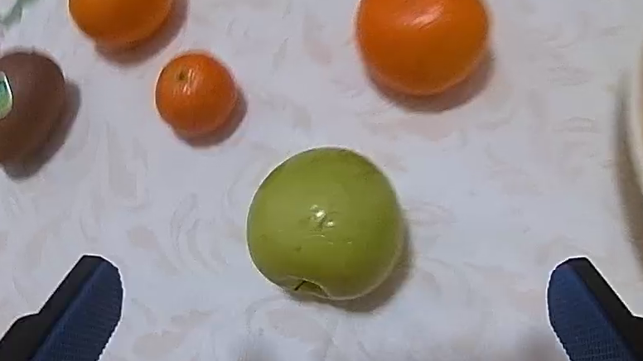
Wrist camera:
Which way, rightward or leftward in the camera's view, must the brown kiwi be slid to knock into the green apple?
Rightward
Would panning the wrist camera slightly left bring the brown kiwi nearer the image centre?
Yes
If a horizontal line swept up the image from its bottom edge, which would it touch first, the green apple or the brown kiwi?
The green apple
